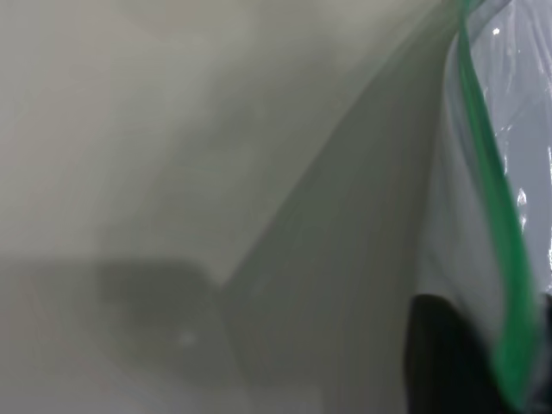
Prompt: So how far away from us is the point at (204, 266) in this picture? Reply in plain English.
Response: In camera coordinates, the point at (204, 266) has a depth of 18.8 cm.

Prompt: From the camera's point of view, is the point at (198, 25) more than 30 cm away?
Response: No.

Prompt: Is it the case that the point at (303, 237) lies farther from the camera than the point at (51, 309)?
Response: Yes.

